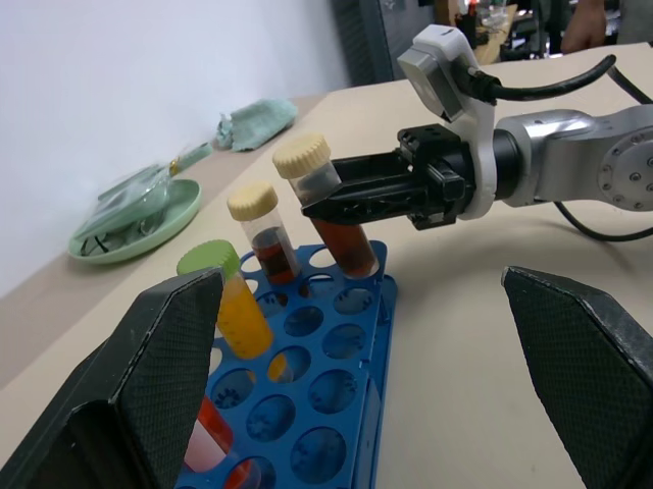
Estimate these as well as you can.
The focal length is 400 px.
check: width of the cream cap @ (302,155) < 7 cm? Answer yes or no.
yes

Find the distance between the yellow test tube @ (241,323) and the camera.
Depth: 23.7 cm.

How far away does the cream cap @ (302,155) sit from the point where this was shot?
It's about 22.2 cm away.

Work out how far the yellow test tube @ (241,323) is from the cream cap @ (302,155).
Looks like 10.4 cm.

